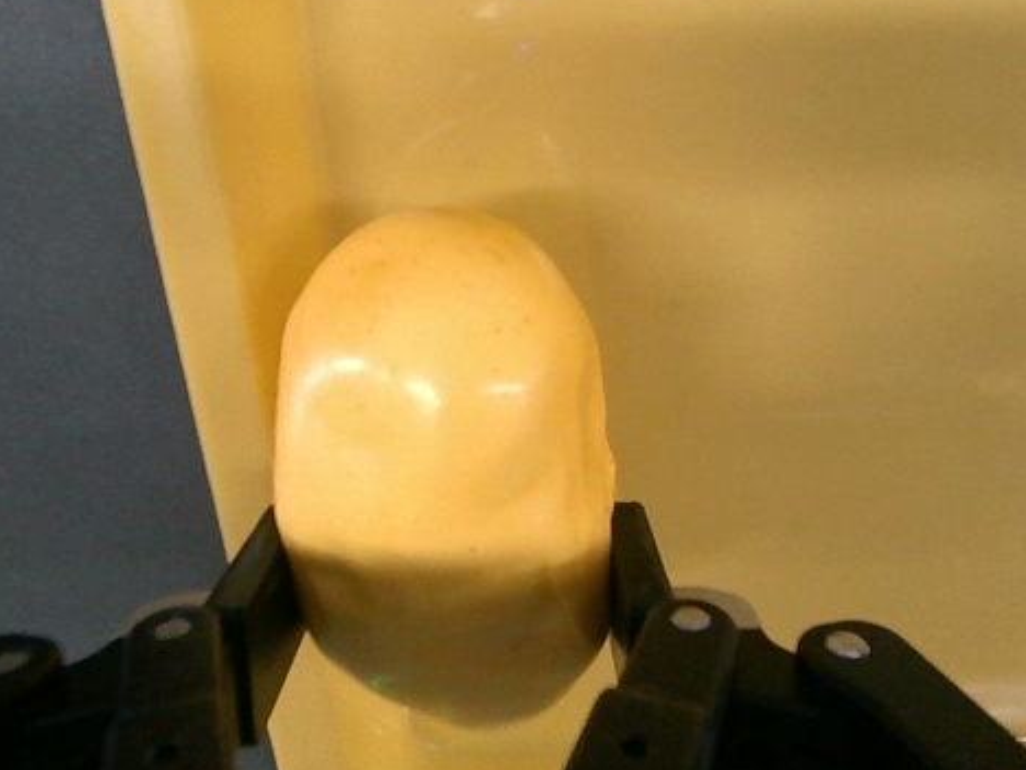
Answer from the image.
- Where should a robot be, left or right of the orange-yellow tray located at x=853, y=163, to pull it away from the side edge of the picture it's nearest?
- left
- If the orange-yellow tray located at x=853, y=163 were pushed sideways toward the image's middle, would it go left or right?
- left
